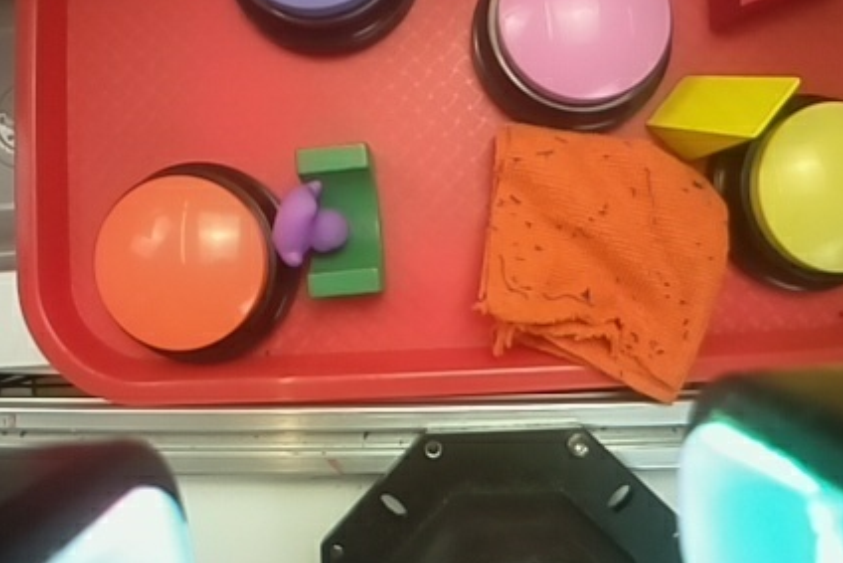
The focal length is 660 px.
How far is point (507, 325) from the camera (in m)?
0.265
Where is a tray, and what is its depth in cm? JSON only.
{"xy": [148, 72], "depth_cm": 29.0}
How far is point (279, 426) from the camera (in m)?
0.278
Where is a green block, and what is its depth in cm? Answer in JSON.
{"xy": [350, 271], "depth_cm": 26.1}
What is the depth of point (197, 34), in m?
0.291
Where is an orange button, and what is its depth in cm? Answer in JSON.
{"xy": [183, 247], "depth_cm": 25.5}
